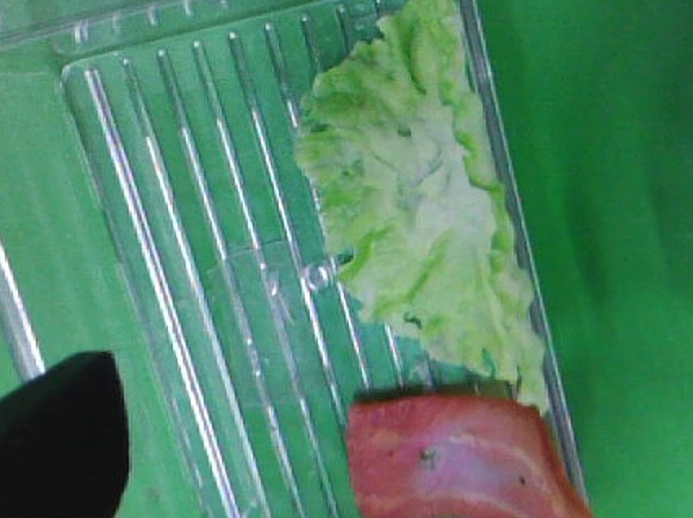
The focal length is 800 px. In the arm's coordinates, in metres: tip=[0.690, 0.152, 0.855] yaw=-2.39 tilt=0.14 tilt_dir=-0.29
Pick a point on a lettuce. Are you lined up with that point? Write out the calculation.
Lettuce: pixel (411, 204)
Spot straight below the gripper: (469, 203)
Offset right in the image ≈ -0.018 m
Offset up in the image ≈ -0.001 m
Image right, in the arm's axes = (cos(yaw), sin(yaw)) = (cos(-2.39), sin(-2.39)) = (-0.731, -0.683)
Image up, in the arm's axes = (-sin(yaw), cos(yaw)) = (0.683, -0.731)
Move = offset right × image right + offset up × image up = -0.018 × (-0.731, -0.683) + (-0.001) × (0.683, -0.731) = (0.012, 0.013) m
Goal = tip + move = (0.690, 0.152) + (0.012, 0.013) = (0.702, 0.165) m
Distance to move = √(0.012² + 0.013²) = 0.018 m
Lined up (within 0.02 m)? 0.018 < 0.02, so yes
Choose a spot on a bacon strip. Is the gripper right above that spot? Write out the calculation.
Bacon strip: pixel (468, 463)
Spot straight below the gripper: (469, 203)
Offset right in the image ≈ 0.001 m
Offset up in the image ≈ -0.081 m
Image right, in the arm's axes = (cos(yaw), sin(yaw)) = (cos(-2.39), sin(-2.39)) = (-0.731, -0.683)
Image up, in the arm's axes = (-sin(yaw), cos(yaw)) = (0.683, -0.731)
Move = offset right × image right + offset up × image up = 0.001 × (-0.731, -0.683) + (-0.081) × (0.683, -0.731) = (-0.056, 0.059) m
Goal = tip + move = (0.690, 0.152) + (-0.056, 0.059) = (0.634, 0.211) m
Distance to move = √((-0.056)² + 0.059²) = 0.081 m
Lined up (within 0.02 m)? 0.081 ≥ 0.02, so no
